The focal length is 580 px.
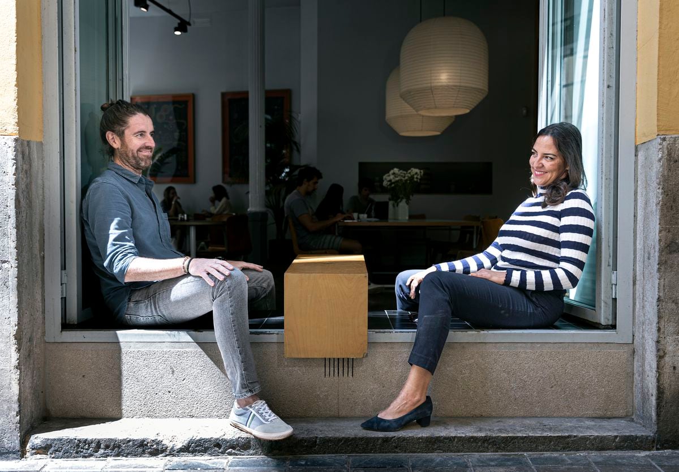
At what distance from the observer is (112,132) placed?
264 centimetres

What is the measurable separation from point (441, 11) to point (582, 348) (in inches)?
352

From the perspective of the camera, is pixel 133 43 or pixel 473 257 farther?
pixel 133 43

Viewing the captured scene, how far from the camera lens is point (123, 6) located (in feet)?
10.3

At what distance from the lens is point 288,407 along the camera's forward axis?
250 cm

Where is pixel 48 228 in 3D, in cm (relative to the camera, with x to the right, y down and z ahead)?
(-124, -3, 248)

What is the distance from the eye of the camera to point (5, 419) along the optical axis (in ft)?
7.59

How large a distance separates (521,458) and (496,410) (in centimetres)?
26

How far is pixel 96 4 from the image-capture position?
2.91 m

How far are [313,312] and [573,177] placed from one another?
4.16ft

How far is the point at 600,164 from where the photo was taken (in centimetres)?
255

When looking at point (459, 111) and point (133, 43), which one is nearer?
point (459, 111)

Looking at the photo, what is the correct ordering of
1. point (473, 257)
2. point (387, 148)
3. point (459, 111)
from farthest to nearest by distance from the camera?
point (387, 148) → point (459, 111) → point (473, 257)

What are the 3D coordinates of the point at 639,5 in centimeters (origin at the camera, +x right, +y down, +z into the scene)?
(124, -95, 240)

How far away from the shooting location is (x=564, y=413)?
8.14 feet

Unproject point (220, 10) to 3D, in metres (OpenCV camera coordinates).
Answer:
(-2.27, -4.32, 11.11)

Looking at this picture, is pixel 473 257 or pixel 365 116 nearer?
pixel 473 257

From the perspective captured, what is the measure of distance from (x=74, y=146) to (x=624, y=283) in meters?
2.47

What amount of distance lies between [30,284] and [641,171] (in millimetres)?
2560

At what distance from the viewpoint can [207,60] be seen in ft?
37.2

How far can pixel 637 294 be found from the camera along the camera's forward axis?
7.99 feet

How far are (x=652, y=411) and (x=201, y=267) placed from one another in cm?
190

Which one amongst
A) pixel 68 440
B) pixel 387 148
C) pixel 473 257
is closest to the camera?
pixel 68 440
